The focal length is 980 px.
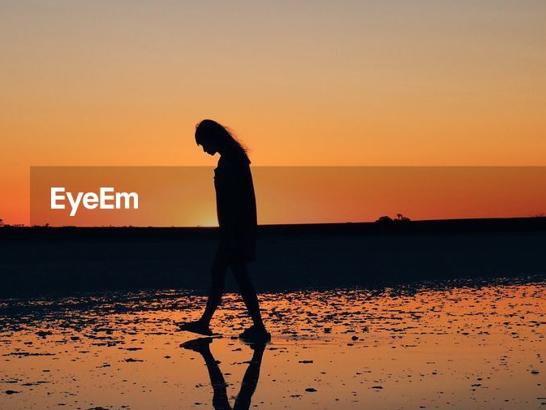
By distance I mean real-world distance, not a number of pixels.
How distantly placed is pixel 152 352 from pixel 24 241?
174ft

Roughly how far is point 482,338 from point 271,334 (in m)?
2.07

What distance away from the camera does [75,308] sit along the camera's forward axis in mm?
12889

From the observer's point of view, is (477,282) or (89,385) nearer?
(89,385)

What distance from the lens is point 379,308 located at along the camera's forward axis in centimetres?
1292

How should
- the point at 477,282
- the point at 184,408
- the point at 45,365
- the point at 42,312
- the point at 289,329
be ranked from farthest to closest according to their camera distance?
1. the point at 477,282
2. the point at 42,312
3. the point at 289,329
4. the point at 45,365
5. the point at 184,408

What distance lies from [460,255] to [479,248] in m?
6.24

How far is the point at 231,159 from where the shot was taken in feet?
33.8

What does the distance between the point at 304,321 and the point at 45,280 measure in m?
9.27

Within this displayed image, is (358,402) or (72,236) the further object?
(72,236)

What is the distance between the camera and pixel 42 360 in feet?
26.8

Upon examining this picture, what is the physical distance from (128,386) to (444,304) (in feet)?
24.1

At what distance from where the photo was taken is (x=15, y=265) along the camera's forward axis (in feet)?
84.9

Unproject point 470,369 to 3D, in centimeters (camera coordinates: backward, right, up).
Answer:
(-772, 151, -127)

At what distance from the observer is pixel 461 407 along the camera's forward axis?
625 cm

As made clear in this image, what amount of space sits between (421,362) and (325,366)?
0.81 meters

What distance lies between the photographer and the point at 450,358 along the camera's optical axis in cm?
832

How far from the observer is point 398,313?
1213 centimetres

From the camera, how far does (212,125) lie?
10.4 metres

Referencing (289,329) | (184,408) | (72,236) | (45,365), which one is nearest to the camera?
(184,408)

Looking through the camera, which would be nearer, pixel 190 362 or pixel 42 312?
pixel 190 362

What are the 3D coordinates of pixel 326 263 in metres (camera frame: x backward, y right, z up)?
(-26.16, 1.40, -1.55)

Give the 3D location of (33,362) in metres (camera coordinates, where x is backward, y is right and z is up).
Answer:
(-8.02, -1.99, -1.31)
